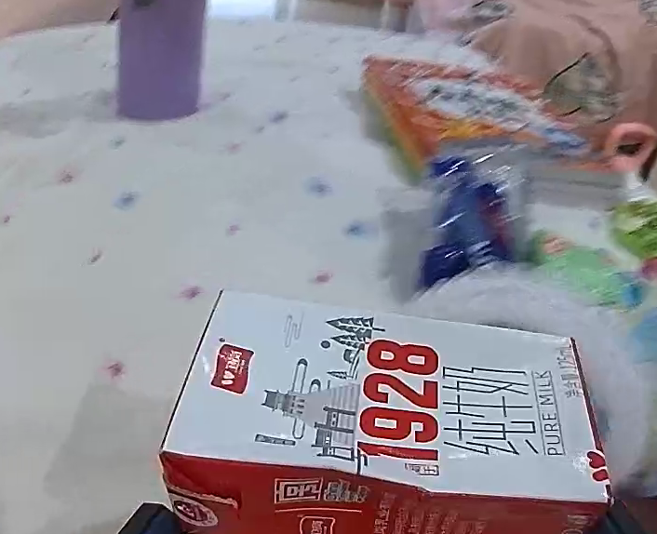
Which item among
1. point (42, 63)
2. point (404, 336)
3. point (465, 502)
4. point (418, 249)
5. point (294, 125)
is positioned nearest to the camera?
point (465, 502)

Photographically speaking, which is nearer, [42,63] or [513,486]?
[513,486]

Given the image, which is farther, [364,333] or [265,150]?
[265,150]

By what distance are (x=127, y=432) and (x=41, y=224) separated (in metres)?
0.143

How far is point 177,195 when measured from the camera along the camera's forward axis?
12.19 inches

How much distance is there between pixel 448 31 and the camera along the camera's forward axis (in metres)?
1.581

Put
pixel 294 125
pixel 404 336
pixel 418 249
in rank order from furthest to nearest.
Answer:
1. pixel 294 125
2. pixel 418 249
3. pixel 404 336

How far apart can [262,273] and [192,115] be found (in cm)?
18.3

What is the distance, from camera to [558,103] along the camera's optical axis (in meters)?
1.392

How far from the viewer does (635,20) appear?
4.237 feet

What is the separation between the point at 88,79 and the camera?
440mm

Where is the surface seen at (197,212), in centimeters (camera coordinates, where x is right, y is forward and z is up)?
(-6.9, 29.9, 3.0)

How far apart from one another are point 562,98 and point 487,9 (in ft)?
1.053

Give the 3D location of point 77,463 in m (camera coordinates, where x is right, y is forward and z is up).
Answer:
(-0.086, 0.174, -0.063)

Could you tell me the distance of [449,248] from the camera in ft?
0.843

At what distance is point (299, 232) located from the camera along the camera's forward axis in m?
0.296

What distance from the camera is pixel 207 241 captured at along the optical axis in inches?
11.05

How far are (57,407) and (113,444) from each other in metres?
0.028

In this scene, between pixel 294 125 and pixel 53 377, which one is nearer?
pixel 53 377

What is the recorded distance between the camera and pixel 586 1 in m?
1.379

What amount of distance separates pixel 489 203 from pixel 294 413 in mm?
195

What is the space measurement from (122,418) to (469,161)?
0.696 ft

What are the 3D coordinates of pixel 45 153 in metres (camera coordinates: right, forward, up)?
(-0.180, 0.332, 0.077)
